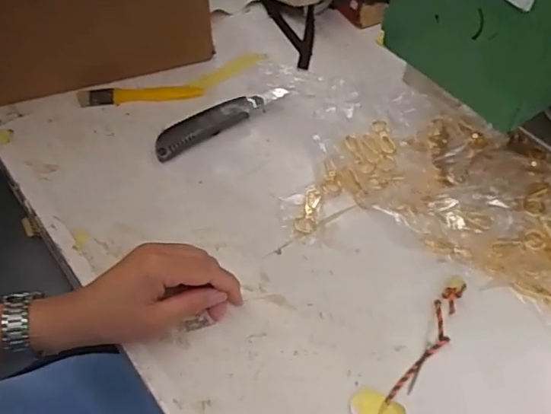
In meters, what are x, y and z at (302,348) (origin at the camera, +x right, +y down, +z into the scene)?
(0.025, 0.133, 0.536)

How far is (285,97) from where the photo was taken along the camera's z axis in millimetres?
729

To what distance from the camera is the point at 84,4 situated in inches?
26.40

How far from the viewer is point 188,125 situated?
2.189ft

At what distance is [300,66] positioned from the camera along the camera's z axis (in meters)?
0.77

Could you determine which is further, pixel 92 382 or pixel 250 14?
pixel 250 14

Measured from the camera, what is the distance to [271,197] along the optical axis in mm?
635

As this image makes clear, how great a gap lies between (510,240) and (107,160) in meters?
0.45

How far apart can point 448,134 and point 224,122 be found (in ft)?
0.87

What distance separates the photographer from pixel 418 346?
53.5cm

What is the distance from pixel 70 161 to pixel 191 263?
251 mm

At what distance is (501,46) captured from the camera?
1.456ft

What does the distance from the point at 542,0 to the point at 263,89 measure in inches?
15.26

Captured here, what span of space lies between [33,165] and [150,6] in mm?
231

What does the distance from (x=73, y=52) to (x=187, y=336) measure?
404mm

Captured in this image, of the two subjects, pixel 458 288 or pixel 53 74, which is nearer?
pixel 458 288

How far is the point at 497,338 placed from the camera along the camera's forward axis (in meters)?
0.54

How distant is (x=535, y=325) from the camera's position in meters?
0.55

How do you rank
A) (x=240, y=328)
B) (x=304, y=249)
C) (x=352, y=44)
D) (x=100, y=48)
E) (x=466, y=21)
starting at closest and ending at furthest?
(x=466, y=21), (x=240, y=328), (x=304, y=249), (x=100, y=48), (x=352, y=44)

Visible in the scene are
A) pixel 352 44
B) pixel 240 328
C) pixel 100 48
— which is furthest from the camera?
pixel 352 44

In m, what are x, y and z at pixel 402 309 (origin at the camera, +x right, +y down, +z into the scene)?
(0.124, 0.100, 0.557)

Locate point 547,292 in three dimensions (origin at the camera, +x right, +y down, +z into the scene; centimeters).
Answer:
(27.1, 8.5, 56.9)
